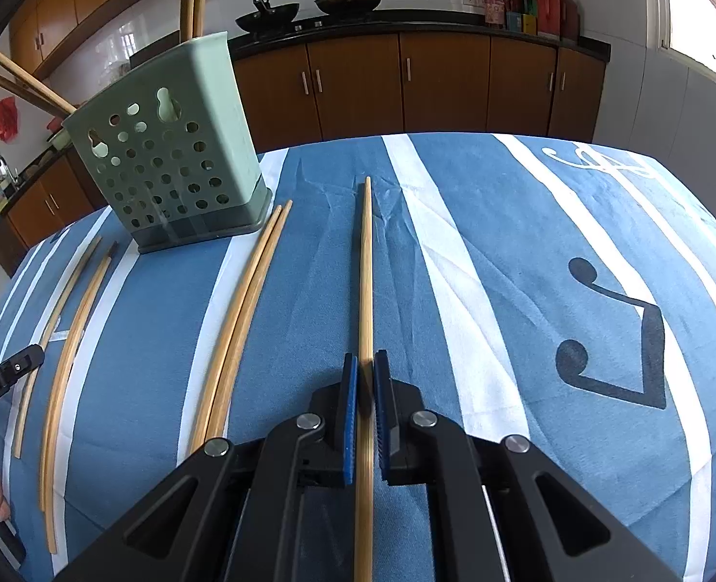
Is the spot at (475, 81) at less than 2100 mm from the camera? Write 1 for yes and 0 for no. 1
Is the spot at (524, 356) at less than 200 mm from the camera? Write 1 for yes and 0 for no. 1
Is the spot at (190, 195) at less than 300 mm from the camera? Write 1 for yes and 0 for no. 1
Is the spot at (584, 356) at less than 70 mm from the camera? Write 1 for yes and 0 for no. 0
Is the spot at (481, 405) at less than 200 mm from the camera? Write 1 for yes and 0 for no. 1
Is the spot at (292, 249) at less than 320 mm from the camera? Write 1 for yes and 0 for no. 1
